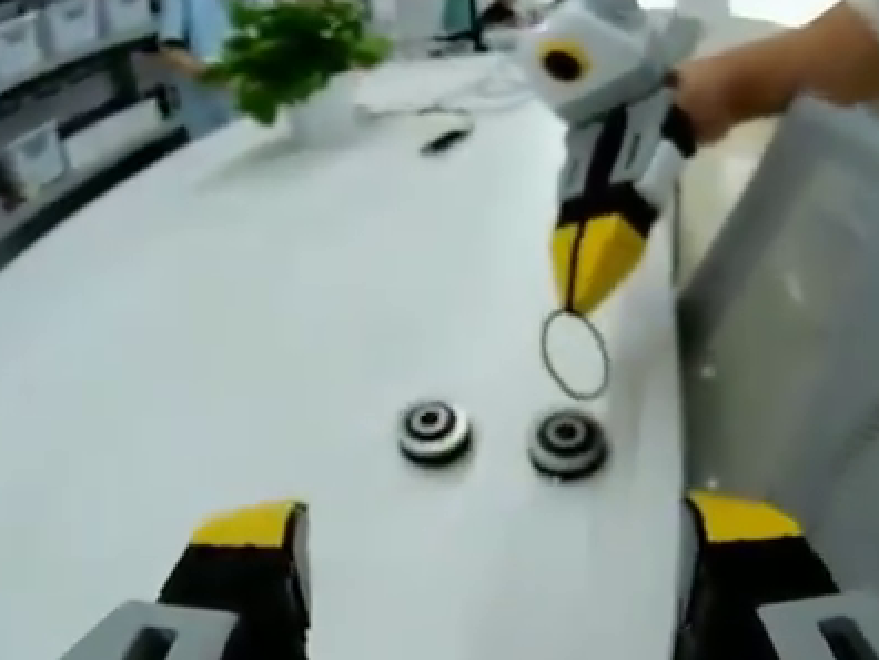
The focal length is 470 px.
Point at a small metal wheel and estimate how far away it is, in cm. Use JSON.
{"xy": [436, 430], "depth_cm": 25.0}
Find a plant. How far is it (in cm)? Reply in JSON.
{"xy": [287, 50], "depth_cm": 69.3}
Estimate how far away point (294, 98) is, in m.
0.747
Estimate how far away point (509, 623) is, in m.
0.173
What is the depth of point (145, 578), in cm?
17.8
